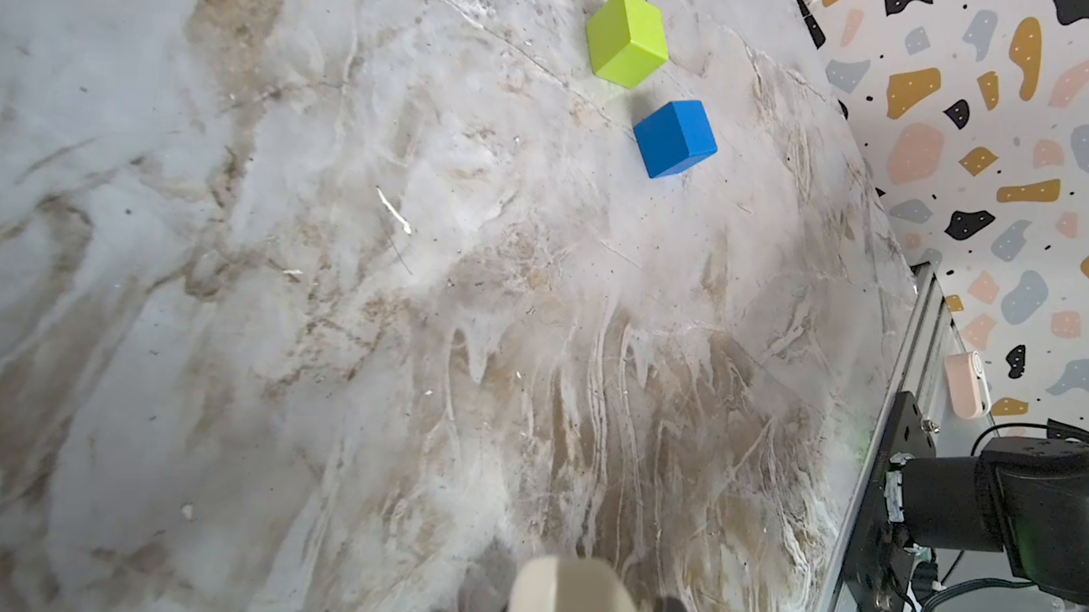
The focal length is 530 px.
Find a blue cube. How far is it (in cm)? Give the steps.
Location: (676, 139)
Endpoints: (641, 150), (709, 124)
Size in the image = √((709 - 641)² + (150 - 124)²) = 73 px
True size ≈ 4.0 cm
Depth = focal length · true size / size in the image = 530 · 4.0 / 73 = 29.0 cm
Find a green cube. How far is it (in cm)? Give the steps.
Location: (629, 44)
Endpoints: (595, 73), (658, 8)
Size in the image = √((658 - 595)² + (73 - 8)²) = 91 px
True size ≈ 4.6 cm
Depth = focal length · true size / size in the image = 530 · 4.6 / 91 = 26.8 cm
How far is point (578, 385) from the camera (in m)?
0.242
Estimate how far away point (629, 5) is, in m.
0.273
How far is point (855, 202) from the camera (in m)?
0.503
